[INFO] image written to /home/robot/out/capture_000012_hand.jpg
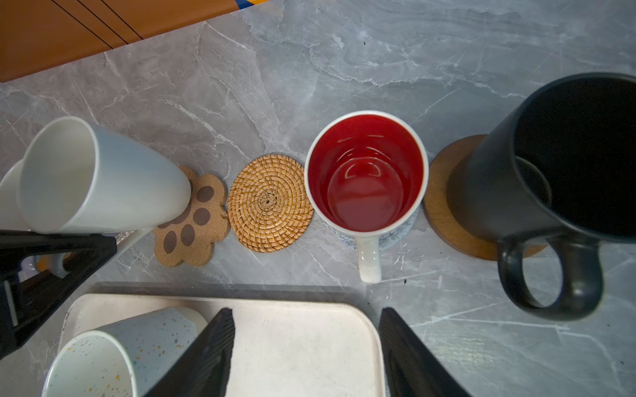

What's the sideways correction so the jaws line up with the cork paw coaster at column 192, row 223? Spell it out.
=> Fourteen centimetres left.
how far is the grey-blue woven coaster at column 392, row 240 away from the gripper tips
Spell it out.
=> Fifteen centimetres.
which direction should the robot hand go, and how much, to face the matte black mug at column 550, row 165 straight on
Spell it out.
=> Nineteen centimetres right, three centimetres up.
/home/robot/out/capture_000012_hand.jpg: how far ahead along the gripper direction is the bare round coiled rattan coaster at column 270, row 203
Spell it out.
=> Sixteen centimetres.
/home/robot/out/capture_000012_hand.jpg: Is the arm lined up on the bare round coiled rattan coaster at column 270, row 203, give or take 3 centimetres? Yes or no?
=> No.
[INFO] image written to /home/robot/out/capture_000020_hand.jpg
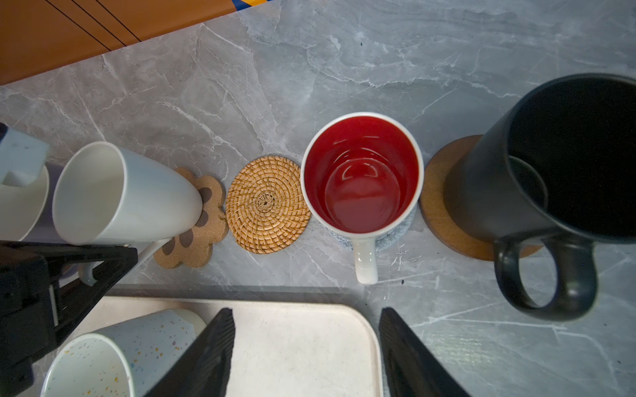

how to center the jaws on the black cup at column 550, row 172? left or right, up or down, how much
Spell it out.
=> Nineteen centimetres right, two centimetres up.
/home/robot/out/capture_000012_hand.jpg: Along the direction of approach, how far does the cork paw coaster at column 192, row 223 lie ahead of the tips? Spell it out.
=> Seventeen centimetres.
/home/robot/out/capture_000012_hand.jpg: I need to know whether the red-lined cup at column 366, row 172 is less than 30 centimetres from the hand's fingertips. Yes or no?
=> Yes.
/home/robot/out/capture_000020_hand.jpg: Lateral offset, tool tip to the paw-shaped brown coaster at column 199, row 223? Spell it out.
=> Thirteen centimetres left.
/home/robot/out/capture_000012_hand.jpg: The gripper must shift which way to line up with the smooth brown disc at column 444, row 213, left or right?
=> Right.
